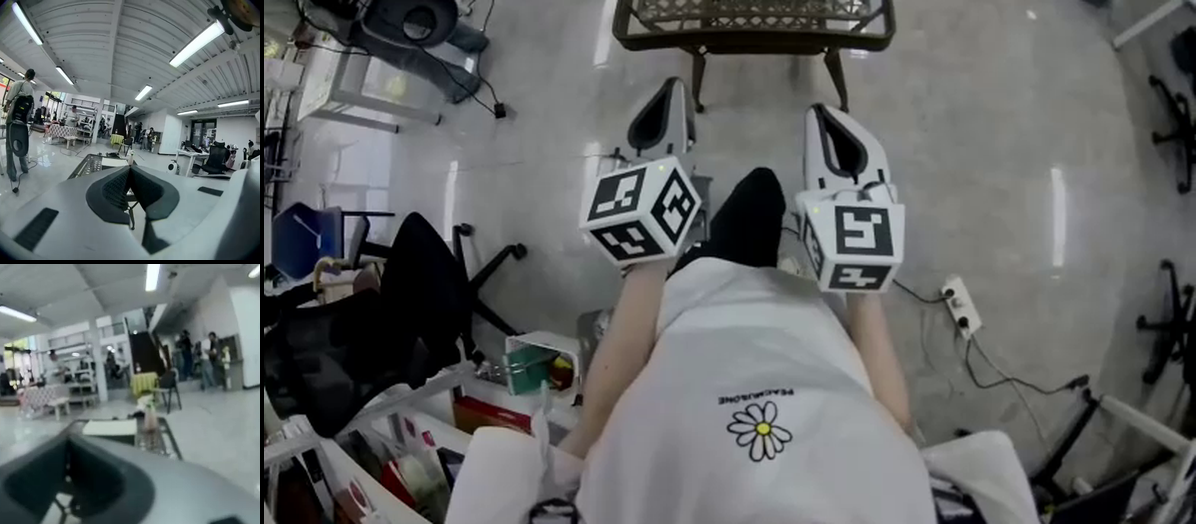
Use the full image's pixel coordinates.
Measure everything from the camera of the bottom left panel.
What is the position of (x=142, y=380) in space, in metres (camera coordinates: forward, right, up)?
(3.556, 0.296, 0.310)

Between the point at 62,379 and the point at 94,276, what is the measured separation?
2492 mm

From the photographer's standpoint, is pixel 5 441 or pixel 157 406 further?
pixel 157 406

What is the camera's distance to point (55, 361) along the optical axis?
3.17 m

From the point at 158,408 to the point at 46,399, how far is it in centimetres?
234.3

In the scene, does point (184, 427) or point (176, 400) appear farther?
point (176, 400)

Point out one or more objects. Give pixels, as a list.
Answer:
- table [116, 431]

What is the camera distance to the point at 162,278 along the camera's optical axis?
306.8 cm

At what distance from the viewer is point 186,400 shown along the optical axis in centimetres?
369.9

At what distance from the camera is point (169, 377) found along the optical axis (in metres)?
3.04

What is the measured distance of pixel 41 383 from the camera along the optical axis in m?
2.80

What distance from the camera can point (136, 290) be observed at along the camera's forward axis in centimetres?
343.0

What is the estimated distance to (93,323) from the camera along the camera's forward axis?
164.97 inches

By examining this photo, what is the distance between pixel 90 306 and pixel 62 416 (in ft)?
10.47

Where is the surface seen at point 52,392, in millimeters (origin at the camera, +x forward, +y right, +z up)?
(2729, -1537, -25)

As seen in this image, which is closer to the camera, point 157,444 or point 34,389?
point 157,444

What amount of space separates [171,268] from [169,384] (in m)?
2.45

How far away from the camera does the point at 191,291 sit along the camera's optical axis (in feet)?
12.75
